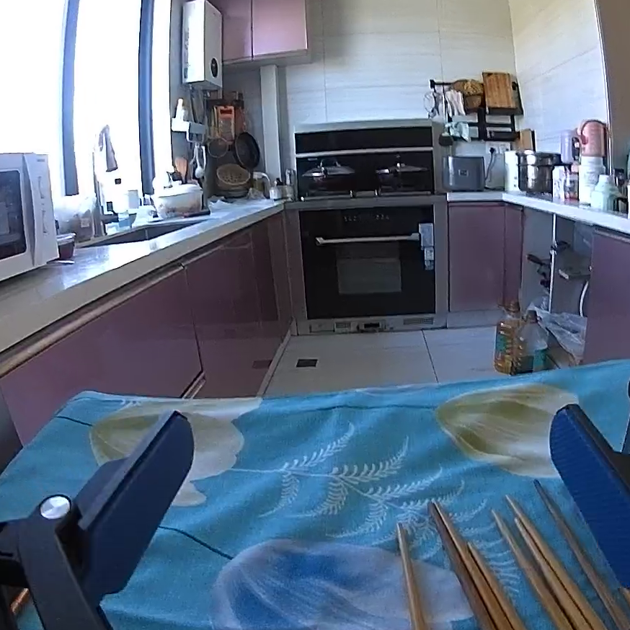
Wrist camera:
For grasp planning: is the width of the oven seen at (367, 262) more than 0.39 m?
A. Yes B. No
A
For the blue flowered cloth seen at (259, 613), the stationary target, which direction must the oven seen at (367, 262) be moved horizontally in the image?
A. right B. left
B
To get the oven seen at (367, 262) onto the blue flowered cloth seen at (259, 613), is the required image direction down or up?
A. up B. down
B
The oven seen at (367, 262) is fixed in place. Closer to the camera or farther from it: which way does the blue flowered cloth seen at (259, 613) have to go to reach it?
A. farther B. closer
A
